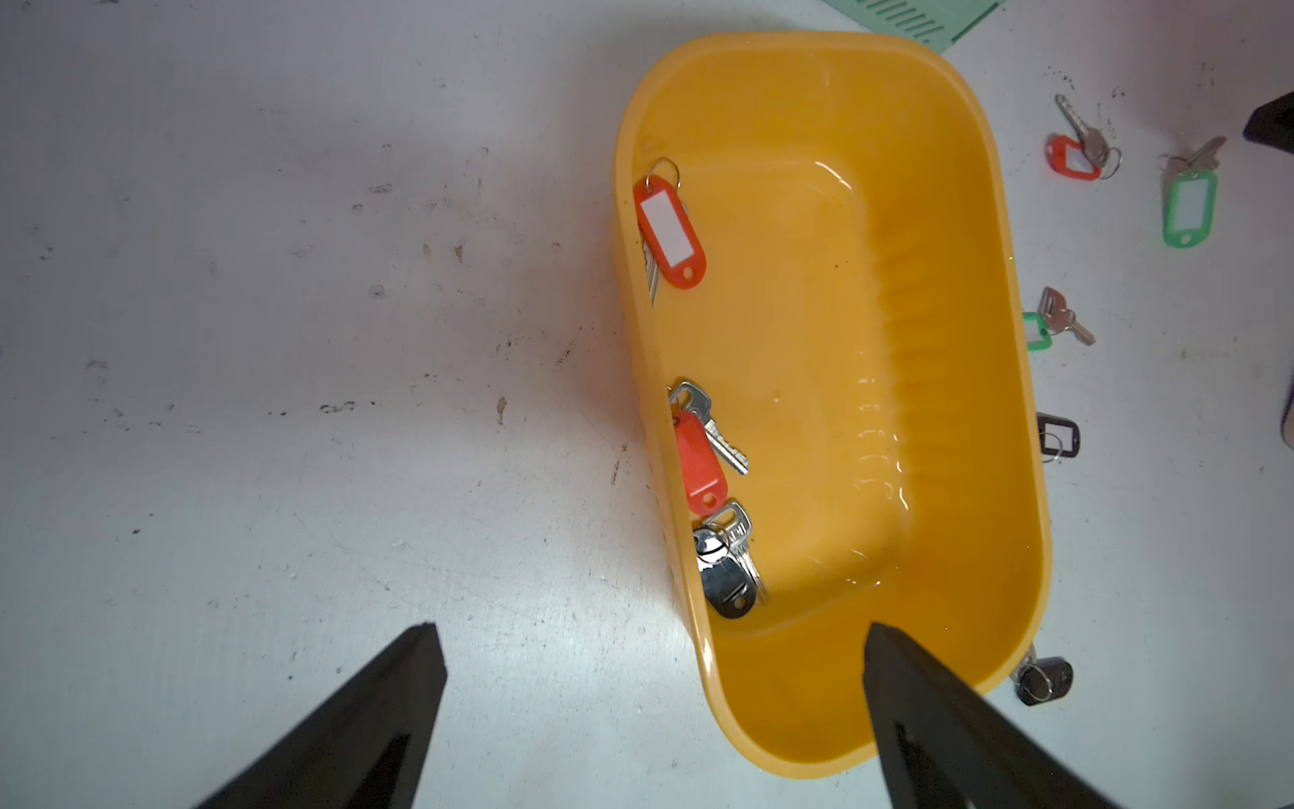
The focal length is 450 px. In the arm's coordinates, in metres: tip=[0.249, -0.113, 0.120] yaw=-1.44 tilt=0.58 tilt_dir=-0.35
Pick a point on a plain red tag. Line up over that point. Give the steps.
Plain red tag: pixel (699, 460)
Where the gripper would land: (575, 530)
Gap right in the image: about 0.055 m
Gap up in the image: about 0.028 m
Image right, in the arm's axes = (cos(yaw), sin(yaw)) = (cos(-1.44), sin(-1.44)) = (0.130, -0.991)
Image up, in the arm's axes = (-sin(yaw), cos(yaw)) = (0.991, 0.130)
Move = gap right * image right + gap up * image up = 0.055 * (0.130, -0.991) + 0.028 * (0.991, 0.130) = (0.035, -0.051) m
New position = tip + move = (0.249, -0.113) + (0.035, -0.051) = (0.284, -0.164) m
Distance to move = sqrt(0.035^2 + (-0.051)^2) = 0.062 m
Lined up already (within 0.02 m)? 0.062 >= 0.02, so no
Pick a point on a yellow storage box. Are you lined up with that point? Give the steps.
Yellow storage box: pixel (807, 352)
Where the gripper would land: (575, 530)
Gap right in the image: about 0.117 m
Gap up in the image: about 0.077 m
Image right, in the arm's axes = (cos(yaw), sin(yaw)) = (cos(-1.44), sin(-1.44)) = (0.130, -0.991)
Image up, in the arm's axes = (-sin(yaw), cos(yaw)) = (0.991, 0.130)
Move = gap right * image right + gap up * image up = 0.117 * (0.130, -0.991) + 0.077 * (0.991, 0.130) = (0.092, -0.106) m
New position = tip + move = (0.249, -0.113) + (0.092, -0.106) = (0.341, -0.219) m
Distance to move = sqrt(0.092^2 + (-0.106)^2) = 0.140 m
Lined up (within 0.02 m)? 0.140 >= 0.02, so no
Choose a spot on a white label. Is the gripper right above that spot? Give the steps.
White label: pixel (668, 230)
Where the gripper would land: (575, 530)
Gap right in the image: about 0.041 m
Gap up in the image: about 0.126 m
Image right, in the arm's axes = (cos(yaw), sin(yaw)) = (cos(-1.44), sin(-1.44)) = (0.130, -0.991)
Image up, in the arm's axes = (-sin(yaw), cos(yaw)) = (0.991, 0.130)
Move = gap right * image right + gap up * image up = 0.041 * (0.130, -0.991) + 0.126 * (0.991, 0.130) = (0.130, -0.024) m
New position = tip + move = (0.249, -0.113) + (0.130, -0.024) = (0.379, -0.137) m
Distance to move = sqrt(0.130^2 + (-0.024)^2) = 0.132 m
Lined up (within 0.02 m)? 0.132 >= 0.02, so no
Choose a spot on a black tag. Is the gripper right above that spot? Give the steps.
Black tag: pixel (726, 581)
Where the gripper would land: (575, 530)
Gap right in the image: about 0.071 m
Gap up in the image: about -0.027 m
Image right, in the arm's axes = (cos(yaw), sin(yaw)) = (cos(-1.44), sin(-1.44)) = (0.130, -0.991)
Image up, in the arm's axes = (-sin(yaw), cos(yaw)) = (0.991, 0.130)
Move = gap right * image right + gap up * image up = 0.071 * (0.130, -0.991) + (-0.027) * (0.991, 0.130) = (-0.018, -0.074) m
New position = tip + move = (0.249, -0.113) + (-0.018, -0.074) = (0.231, -0.187) m
Distance to move = sqrt((-0.018)^2 + (-0.074)^2) = 0.076 m
Lined up (within 0.02 m)? 0.076 >= 0.02, so no
